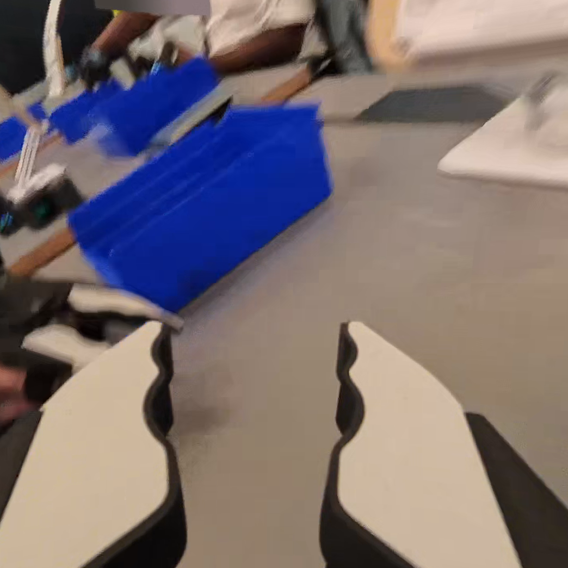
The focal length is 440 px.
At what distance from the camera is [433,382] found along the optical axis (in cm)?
10.0

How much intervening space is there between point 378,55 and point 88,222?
0.396 meters

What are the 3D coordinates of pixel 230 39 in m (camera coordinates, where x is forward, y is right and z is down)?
(1.426, -0.163, -0.692)

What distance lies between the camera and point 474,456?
79 mm

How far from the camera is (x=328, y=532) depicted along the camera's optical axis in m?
0.068

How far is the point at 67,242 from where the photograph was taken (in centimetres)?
82.8

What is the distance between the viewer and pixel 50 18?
7.127ft

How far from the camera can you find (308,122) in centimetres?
50.8

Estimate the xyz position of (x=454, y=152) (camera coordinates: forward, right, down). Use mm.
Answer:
(529, 186, -136)

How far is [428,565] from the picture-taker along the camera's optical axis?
0.058 meters

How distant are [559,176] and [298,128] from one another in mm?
250

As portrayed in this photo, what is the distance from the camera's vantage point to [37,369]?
0.905ft

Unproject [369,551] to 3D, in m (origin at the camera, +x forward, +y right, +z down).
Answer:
(0.062, 0.013, 0.041)

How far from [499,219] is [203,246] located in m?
0.284

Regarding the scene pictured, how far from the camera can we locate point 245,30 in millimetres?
1401
